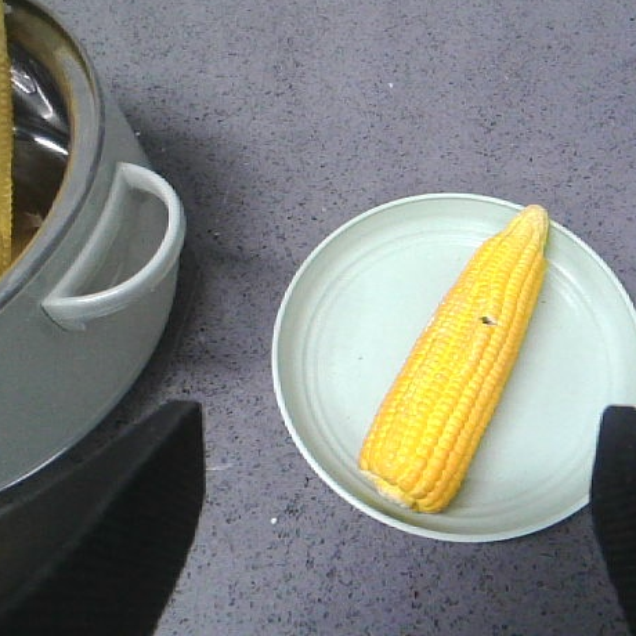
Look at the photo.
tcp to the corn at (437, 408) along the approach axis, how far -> 0.172 m
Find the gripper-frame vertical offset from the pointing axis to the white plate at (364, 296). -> down by 0.077 m
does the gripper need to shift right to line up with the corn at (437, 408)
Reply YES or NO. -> YES
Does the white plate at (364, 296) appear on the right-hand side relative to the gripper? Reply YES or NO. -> NO
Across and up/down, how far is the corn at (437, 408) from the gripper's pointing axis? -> right by 0.017 m; down by 0.097 m
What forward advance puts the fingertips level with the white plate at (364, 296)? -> 0.261 m
